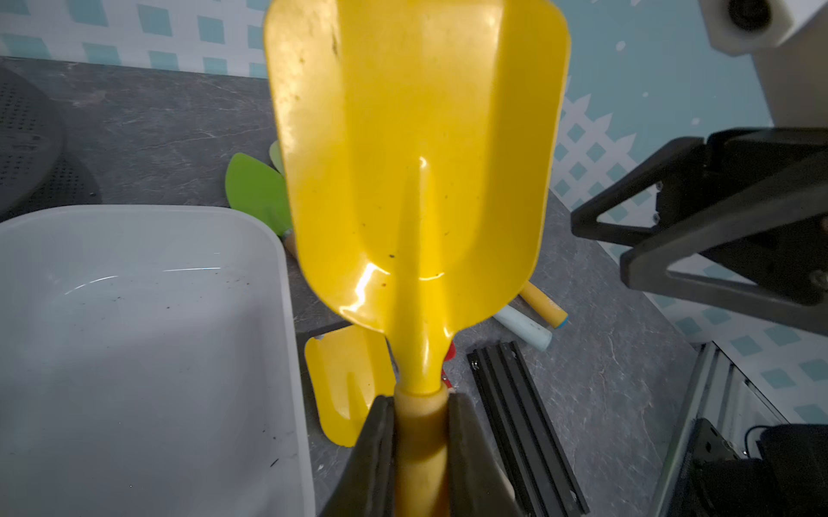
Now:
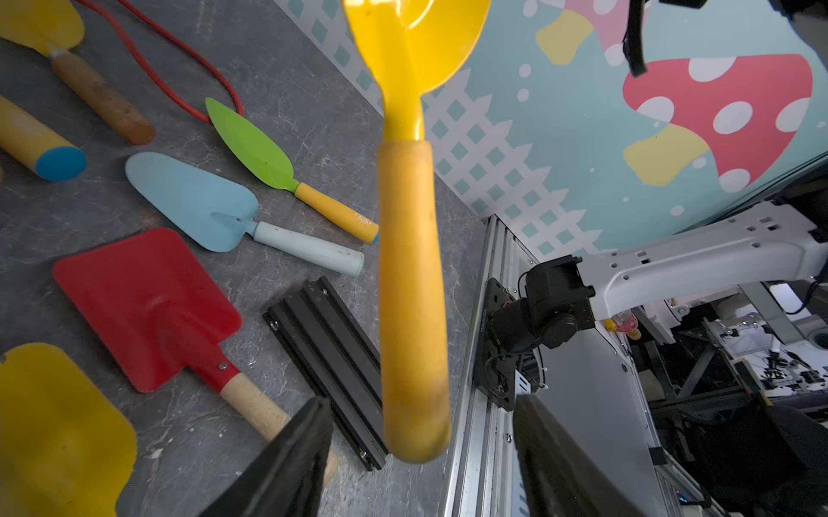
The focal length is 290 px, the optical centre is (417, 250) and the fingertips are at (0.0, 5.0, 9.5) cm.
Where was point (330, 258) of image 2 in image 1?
[523, 328]
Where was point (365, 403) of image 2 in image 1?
[536, 470]
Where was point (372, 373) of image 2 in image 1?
[544, 444]
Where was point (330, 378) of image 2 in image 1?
[511, 430]
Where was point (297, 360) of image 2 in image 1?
[486, 402]
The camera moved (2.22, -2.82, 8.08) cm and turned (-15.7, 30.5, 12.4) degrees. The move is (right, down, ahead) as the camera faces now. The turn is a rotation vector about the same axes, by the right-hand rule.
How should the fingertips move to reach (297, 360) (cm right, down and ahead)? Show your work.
In image 1: (486, 402)
Lens distortion: small
Corrected for the turn = (486, 402) rotated by (15.7, -30.5, -12.4) degrees = (349, 310)
Disparity in x = 349 - 297 = 52 px
Pixels from centre = 349 - 417 = -68 px
Depth = (focal length * move right - pixels from centre * move ahead) / disparity = (290 * 2.22 - (-68) * 8.08) / 52 = (643.8 - (-549.44)) / 52 = 1193.24 / 52 = 22.9 cm
Right of the camera ~ -9.6 cm
Down from the camera ~ 8.2 cm
From the fingertips = (right, down, depth) - fingertips = (-9.6, 8.2, 22.9) - (0.0, 5.0, 9.5) = (-9.6, 3.2, 13.4) cm
Between the fingers? no
